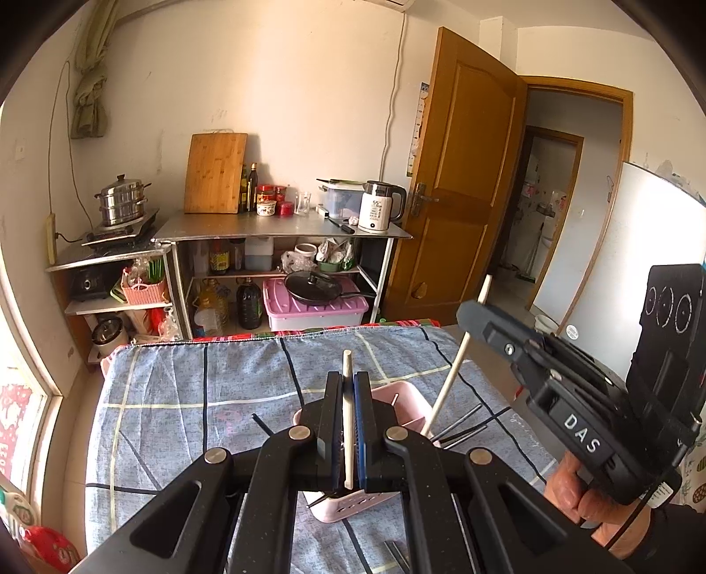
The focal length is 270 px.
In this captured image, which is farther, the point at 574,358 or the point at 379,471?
the point at 574,358

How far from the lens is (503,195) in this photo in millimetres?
1503

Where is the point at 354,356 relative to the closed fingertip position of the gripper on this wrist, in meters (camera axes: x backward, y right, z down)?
(-0.414, 0.010, 0.060)

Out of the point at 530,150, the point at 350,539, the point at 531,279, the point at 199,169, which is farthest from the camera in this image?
the point at 531,279

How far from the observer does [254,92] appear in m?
1.03

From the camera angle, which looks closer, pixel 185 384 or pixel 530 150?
pixel 185 384

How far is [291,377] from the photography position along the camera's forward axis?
0.47m

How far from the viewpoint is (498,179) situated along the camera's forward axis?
1414 mm

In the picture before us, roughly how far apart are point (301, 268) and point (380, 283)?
0.45 meters

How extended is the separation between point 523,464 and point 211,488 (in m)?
0.51

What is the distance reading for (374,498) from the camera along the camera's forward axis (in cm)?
28.8

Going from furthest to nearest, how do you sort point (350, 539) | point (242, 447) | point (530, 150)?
point (530, 150) → point (242, 447) → point (350, 539)

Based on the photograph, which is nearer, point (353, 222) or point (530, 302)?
point (353, 222)

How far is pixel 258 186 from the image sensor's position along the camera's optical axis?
1303mm

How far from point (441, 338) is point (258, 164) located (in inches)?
50.90

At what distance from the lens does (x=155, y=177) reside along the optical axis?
1065 mm

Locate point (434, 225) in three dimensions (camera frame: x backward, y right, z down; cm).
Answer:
(-145.6, 48.8, -47.8)

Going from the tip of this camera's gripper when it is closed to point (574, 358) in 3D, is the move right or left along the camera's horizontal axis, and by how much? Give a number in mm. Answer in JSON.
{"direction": "right", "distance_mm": 142}

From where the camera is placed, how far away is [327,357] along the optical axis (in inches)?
20.74

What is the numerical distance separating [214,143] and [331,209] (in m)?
0.74

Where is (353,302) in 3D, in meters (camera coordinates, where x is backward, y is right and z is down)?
(-1.467, 0.020, -0.037)

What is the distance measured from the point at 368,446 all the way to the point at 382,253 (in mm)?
1378

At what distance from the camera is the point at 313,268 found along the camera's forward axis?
152.0cm

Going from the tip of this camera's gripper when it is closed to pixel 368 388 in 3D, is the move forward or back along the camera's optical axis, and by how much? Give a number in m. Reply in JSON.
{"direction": "back", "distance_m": 0.023}

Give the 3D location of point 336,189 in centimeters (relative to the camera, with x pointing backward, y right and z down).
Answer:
(-128.9, -6.9, -60.8)

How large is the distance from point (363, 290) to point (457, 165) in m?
0.92

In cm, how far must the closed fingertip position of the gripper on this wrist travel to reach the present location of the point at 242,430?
31.7
